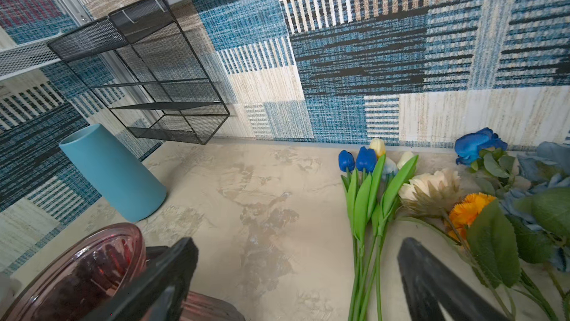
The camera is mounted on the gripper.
As the wrist camera sees it, which direction, left or right, takes the gripper away from contact with the orange bloom?
Left

Is the orange bloom lost if only the left half of the frame is kept?
Yes

